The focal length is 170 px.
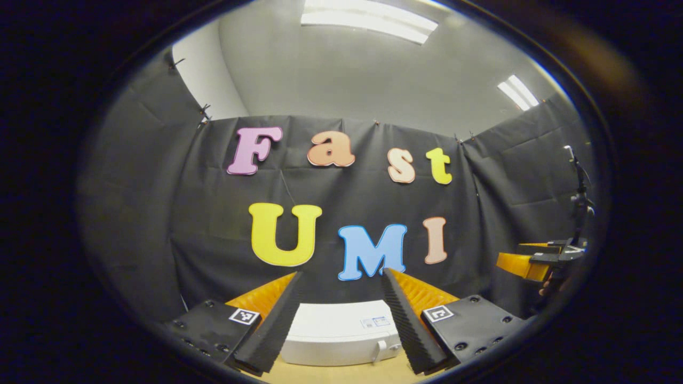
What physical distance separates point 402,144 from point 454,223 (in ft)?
2.32

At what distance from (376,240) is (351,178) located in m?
0.39

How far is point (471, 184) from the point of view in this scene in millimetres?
1001

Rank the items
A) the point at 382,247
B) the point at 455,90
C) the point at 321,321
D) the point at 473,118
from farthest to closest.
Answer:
the point at 473,118, the point at 455,90, the point at 382,247, the point at 321,321

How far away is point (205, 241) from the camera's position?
59.6 centimetres

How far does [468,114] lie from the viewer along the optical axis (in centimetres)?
188.9

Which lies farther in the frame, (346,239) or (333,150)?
(333,150)

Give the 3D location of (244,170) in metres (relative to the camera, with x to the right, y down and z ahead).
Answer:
(-0.523, -0.150, 0.804)

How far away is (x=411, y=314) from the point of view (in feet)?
0.25

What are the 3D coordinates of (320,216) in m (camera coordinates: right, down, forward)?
(-0.100, 0.117, 0.810)

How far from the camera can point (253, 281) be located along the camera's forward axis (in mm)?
601

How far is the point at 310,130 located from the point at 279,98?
1.71 m

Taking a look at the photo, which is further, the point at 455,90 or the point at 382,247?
the point at 455,90

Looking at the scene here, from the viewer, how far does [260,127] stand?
94.0 cm

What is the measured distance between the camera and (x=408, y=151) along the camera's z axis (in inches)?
42.22

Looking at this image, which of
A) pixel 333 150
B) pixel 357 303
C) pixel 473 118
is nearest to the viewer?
pixel 357 303

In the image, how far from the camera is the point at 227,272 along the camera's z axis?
1.895 ft

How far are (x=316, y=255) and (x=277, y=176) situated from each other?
1.603 ft

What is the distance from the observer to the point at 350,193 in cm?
87.8

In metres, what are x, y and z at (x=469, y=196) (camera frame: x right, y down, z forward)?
(0.898, 0.013, 0.961)

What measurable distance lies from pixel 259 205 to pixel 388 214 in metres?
0.65

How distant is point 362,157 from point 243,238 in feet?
2.64

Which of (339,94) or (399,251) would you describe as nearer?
(399,251)
